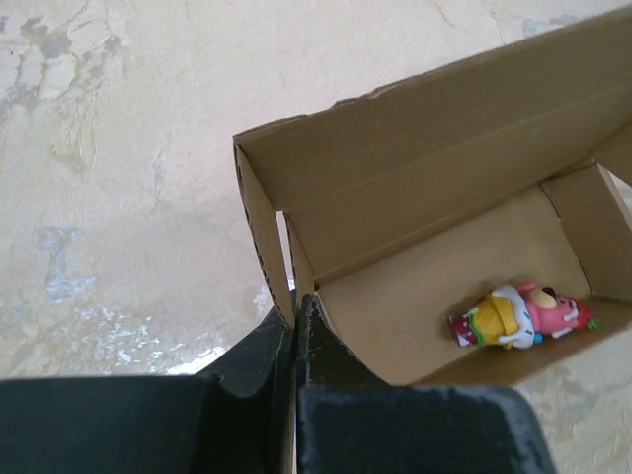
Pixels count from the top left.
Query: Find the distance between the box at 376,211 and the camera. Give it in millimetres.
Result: That's 163 millimetres.
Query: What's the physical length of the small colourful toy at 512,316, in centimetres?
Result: That's around 8.1 centimetres.
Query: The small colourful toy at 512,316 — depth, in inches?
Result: Close to 8.8 inches.
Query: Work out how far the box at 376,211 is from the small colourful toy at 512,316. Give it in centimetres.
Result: About 12.1 centimetres, straight-line.
